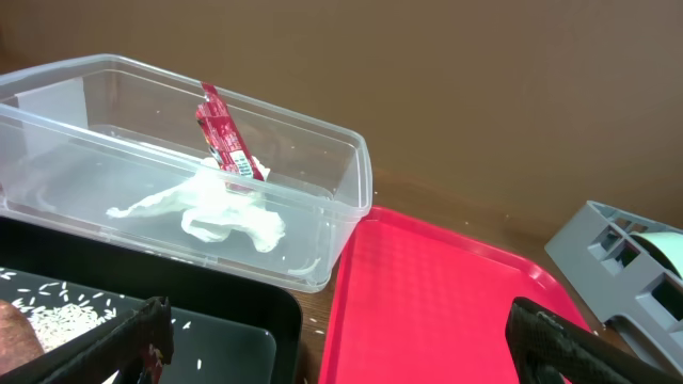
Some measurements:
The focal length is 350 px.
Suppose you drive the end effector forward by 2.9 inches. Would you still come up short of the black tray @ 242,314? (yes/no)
yes
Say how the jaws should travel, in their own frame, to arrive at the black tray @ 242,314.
left by 3.1 inches, then down by 5.3 inches, then forward by 5.2 inches
